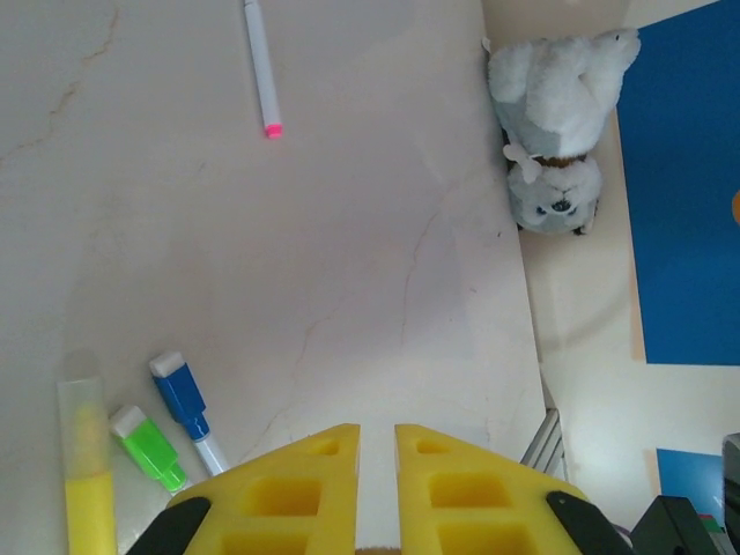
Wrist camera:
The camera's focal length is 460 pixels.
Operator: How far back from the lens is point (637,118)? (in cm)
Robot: Point (637,118) sits about 53.8 centimeters away.
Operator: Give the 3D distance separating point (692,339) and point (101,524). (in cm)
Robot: 63.8 centimeters or so.
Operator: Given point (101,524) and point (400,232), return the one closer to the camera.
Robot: Point (101,524), by the look of it.
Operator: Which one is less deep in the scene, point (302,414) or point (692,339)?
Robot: Point (302,414) is in front.
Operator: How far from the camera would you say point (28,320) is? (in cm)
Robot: 16.2 centimeters, roughly.
